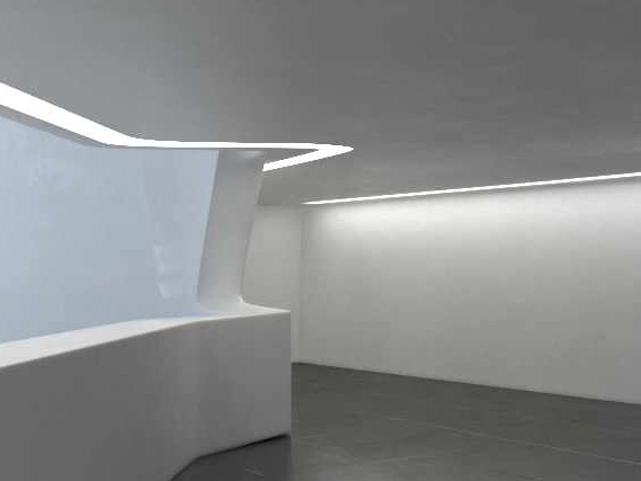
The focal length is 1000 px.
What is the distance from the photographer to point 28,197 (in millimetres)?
19053

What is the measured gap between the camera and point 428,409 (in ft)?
54.1

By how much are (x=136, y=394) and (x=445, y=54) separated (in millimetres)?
4391

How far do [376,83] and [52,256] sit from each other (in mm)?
11769

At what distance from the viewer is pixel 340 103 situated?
9419 millimetres

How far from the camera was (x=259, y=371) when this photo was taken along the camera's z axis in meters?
13.2

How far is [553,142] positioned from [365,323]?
35.4 ft

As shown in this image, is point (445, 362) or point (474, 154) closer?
point (474, 154)

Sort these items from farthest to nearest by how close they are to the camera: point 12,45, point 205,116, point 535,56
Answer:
1. point 205,116
2. point 535,56
3. point 12,45

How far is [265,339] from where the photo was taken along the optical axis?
13366 millimetres

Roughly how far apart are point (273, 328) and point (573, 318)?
7.15 metres

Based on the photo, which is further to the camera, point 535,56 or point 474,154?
point 474,154

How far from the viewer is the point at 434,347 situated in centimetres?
2109

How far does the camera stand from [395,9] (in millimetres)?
6069

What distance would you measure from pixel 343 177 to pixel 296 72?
9.40 m

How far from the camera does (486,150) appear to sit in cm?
1337

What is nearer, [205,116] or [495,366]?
[205,116]

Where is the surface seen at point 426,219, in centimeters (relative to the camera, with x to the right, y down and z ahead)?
(223, -45, 2135)

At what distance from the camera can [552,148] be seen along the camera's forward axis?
13167 mm

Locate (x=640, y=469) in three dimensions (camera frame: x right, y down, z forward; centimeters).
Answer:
(367, 263, 1172)

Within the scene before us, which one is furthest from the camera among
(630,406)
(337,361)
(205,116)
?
(337,361)

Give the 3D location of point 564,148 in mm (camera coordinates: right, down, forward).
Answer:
(3150, -1191, 13179)

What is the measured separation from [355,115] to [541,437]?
595 cm
